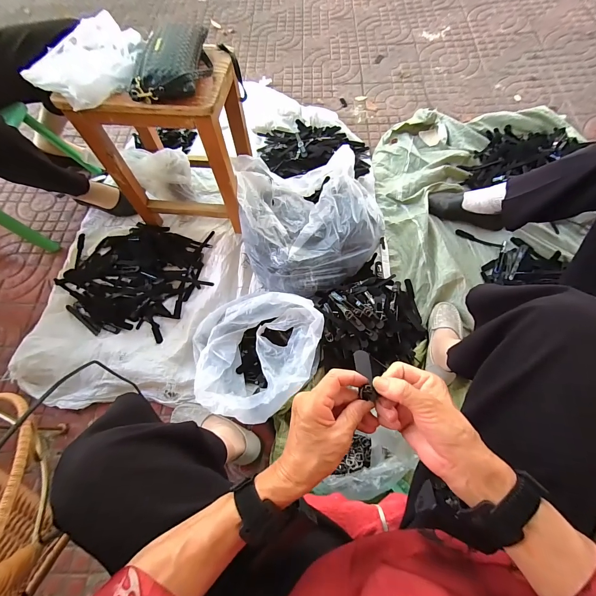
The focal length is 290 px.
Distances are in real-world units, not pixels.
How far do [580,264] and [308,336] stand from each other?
571mm

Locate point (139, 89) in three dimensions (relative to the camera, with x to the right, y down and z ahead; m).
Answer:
(-0.279, -0.366, 0.510)

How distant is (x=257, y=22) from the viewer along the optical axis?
1310mm

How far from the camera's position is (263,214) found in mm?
751

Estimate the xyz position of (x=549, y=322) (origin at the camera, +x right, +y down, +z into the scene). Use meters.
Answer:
(0.283, 0.027, 0.326)

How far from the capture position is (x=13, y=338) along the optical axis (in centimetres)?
76.0

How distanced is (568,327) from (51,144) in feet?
4.295

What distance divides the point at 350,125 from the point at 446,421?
43.55 inches

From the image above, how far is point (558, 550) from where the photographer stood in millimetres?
224

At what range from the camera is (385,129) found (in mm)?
1051

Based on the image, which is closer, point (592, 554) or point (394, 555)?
point (592, 554)

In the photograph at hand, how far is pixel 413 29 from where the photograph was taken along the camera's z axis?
1238 mm

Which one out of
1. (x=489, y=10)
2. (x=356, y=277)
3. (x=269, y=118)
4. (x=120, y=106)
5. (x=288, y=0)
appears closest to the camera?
(x=120, y=106)

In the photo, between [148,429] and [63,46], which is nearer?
[148,429]

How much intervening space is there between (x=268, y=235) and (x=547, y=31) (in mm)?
1461

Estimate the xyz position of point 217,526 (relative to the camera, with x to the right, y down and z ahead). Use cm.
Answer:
(-7.0, 19.9, 25.2)

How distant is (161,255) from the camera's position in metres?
0.827

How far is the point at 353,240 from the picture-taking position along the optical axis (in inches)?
29.08

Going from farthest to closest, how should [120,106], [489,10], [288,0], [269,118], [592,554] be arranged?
[288,0]
[489,10]
[269,118]
[120,106]
[592,554]

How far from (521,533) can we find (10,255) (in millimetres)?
1264

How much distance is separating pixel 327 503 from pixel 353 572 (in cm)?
13.5

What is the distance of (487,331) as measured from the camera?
1.384ft

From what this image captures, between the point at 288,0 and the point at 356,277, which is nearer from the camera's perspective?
the point at 356,277
